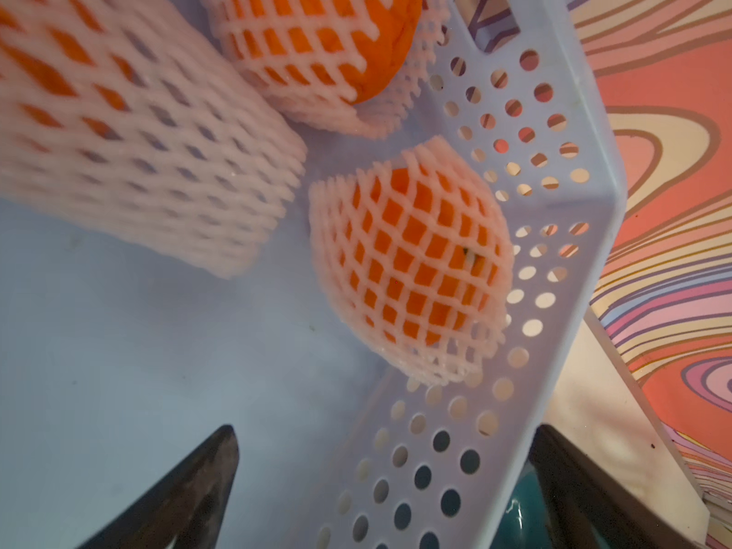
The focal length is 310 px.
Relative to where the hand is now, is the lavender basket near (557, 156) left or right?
right
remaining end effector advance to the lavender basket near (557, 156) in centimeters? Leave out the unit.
10.2
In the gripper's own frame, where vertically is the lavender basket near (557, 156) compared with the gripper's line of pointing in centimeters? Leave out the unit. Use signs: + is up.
+6.6
